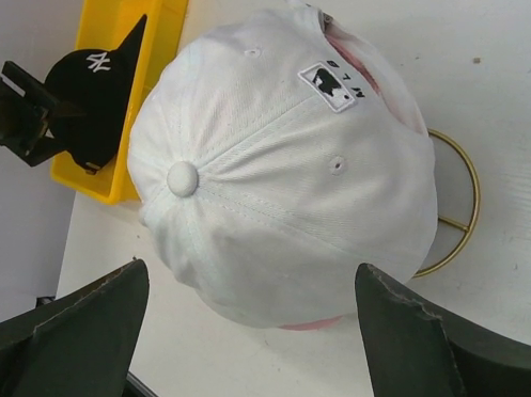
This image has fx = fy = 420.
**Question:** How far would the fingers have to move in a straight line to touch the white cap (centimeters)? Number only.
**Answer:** 6.3

